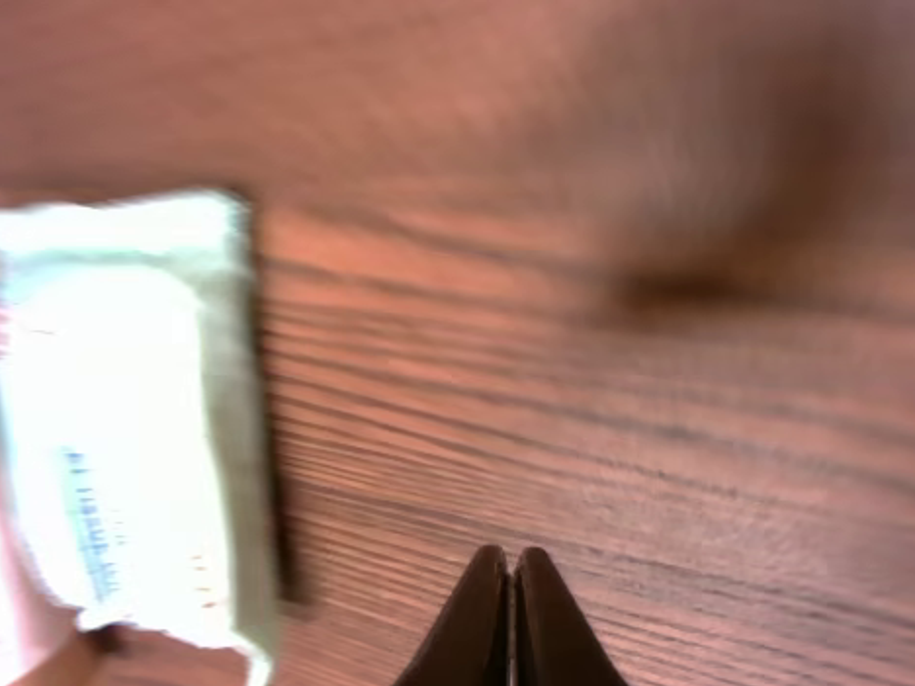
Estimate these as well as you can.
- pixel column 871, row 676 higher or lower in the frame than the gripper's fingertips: lower
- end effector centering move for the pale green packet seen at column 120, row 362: 8.8 cm to the left, 0.9 cm up
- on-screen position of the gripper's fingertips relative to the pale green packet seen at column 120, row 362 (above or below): below
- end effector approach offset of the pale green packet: 5.5 cm
